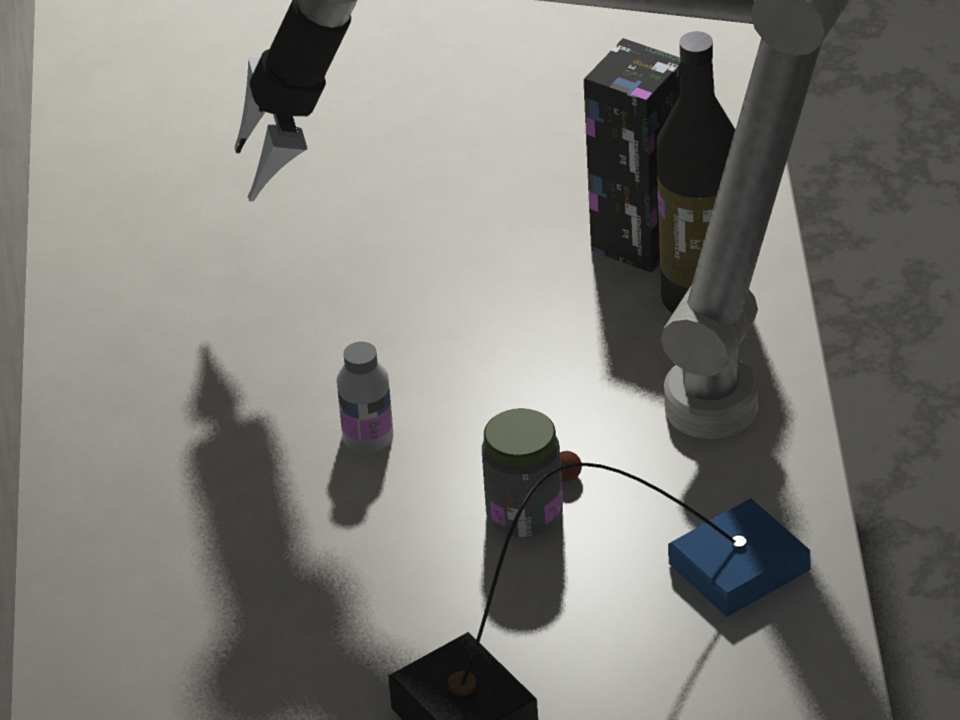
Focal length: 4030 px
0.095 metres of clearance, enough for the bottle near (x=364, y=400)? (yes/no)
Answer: Yes.
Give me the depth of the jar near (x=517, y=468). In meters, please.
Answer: 3.5 metres.
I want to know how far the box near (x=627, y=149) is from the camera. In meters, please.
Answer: 3.7 metres.
